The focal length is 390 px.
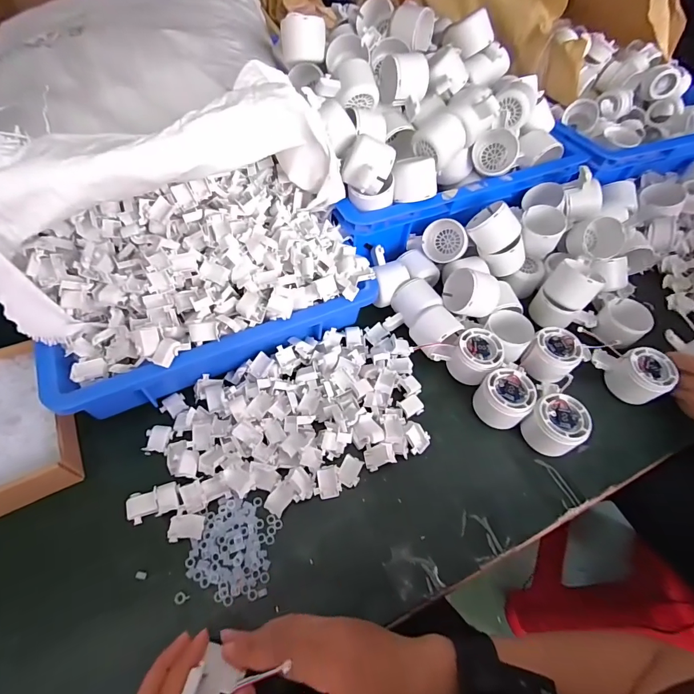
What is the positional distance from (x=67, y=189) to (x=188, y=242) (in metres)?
0.134

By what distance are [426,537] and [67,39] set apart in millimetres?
695

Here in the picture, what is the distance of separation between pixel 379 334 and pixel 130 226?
32.9 cm

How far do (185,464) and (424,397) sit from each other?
0.935 feet

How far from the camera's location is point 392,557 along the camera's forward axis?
15.76 inches

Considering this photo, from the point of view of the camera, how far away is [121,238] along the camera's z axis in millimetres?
433

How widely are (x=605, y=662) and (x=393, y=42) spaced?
72.7 centimetres

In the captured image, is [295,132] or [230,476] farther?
[230,476]

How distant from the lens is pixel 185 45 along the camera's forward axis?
43.9cm

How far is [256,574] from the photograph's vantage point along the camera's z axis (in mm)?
378

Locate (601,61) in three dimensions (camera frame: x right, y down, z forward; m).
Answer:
(0.469, -0.528, 0.729)

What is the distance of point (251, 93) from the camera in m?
0.344

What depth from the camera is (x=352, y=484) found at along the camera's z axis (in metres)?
0.430

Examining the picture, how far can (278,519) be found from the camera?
1.338ft

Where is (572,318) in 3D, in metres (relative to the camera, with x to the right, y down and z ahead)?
(0.311, -0.040, 0.559)

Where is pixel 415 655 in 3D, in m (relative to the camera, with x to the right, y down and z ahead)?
(0.052, 0.240, 0.319)

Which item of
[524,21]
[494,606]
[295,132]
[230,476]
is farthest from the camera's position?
[494,606]

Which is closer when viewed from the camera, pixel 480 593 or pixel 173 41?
pixel 173 41

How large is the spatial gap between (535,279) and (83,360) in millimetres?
590

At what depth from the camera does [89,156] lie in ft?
1.021

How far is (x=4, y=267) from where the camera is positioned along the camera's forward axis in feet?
1.137

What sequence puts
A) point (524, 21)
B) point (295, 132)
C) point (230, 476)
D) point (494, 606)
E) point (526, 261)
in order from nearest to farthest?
point (295, 132) < point (230, 476) < point (526, 261) < point (524, 21) < point (494, 606)
